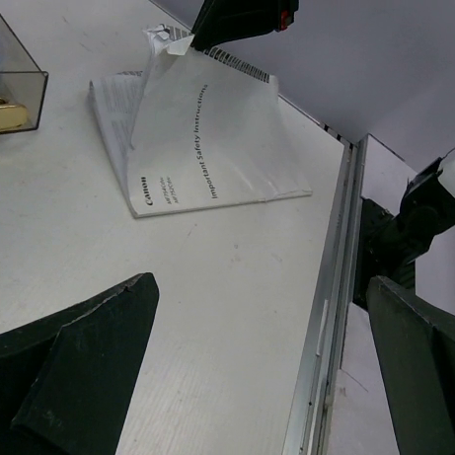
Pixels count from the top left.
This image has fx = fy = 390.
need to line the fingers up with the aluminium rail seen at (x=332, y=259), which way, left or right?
right
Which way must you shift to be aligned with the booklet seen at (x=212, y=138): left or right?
left
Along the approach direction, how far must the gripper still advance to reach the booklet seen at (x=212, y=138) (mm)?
305
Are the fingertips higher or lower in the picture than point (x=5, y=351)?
higher
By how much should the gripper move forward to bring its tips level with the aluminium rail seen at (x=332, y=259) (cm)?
21.4
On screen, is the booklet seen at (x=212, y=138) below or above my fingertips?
above
